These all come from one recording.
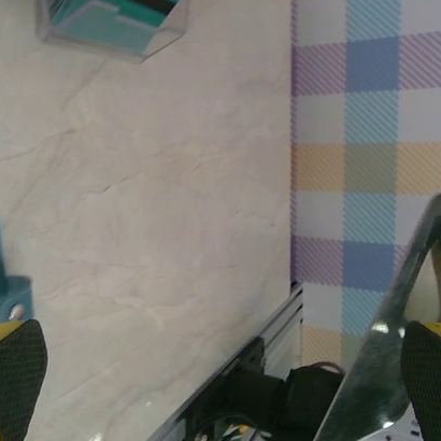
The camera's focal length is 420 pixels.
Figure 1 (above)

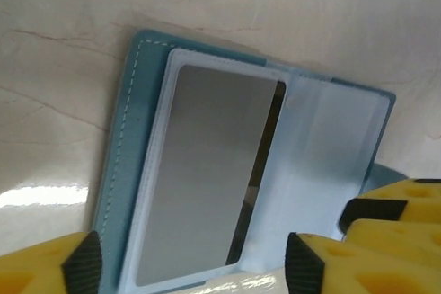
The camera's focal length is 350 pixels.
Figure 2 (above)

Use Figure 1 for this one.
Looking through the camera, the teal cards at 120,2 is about 28.2 cm away.
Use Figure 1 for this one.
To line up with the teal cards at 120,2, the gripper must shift left.
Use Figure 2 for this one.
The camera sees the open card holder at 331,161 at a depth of 17.6 cm.
